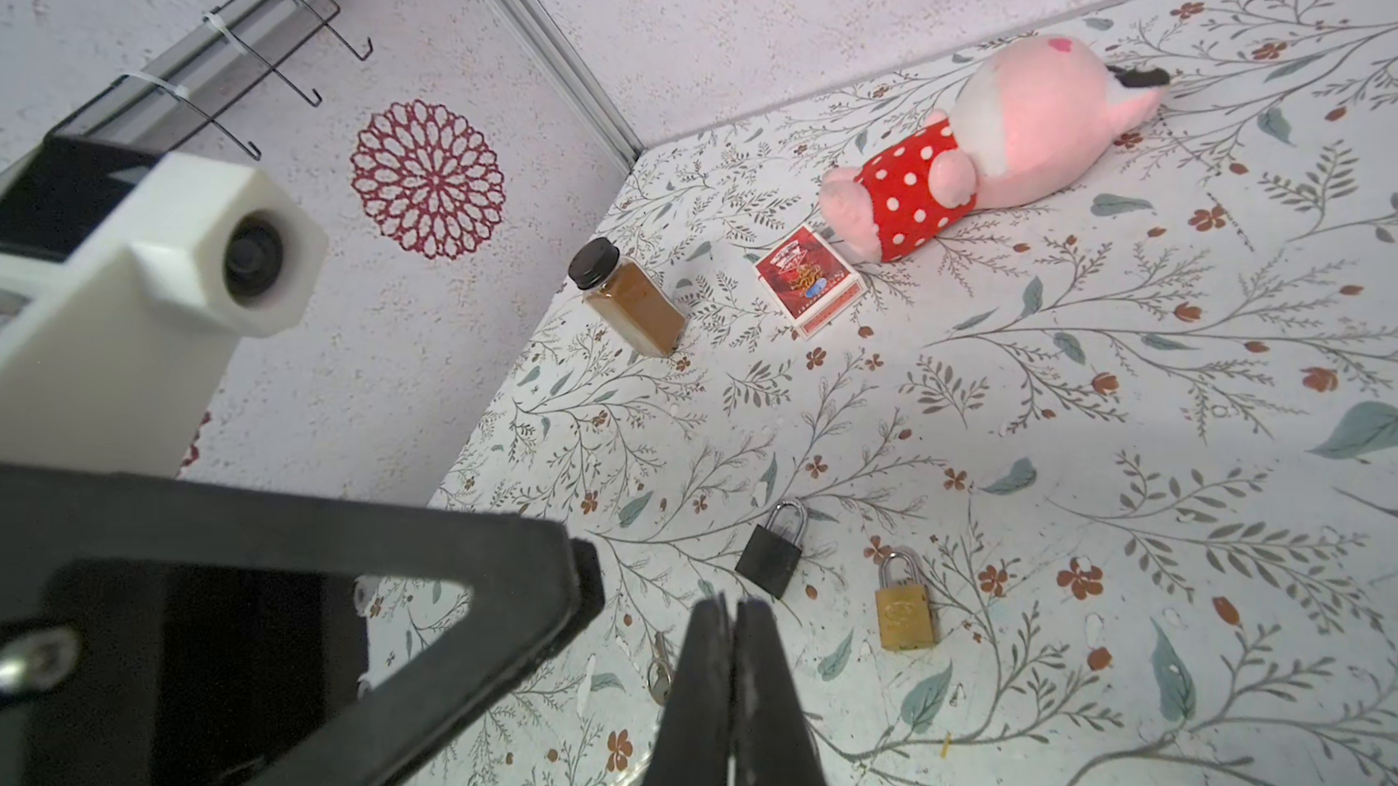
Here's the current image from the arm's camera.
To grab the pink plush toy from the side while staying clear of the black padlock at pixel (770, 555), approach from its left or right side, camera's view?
Right
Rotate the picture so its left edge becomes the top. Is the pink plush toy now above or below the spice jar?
Below
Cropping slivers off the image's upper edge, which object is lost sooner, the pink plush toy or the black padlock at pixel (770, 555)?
The pink plush toy
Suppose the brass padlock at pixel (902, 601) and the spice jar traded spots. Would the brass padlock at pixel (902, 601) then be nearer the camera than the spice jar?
No
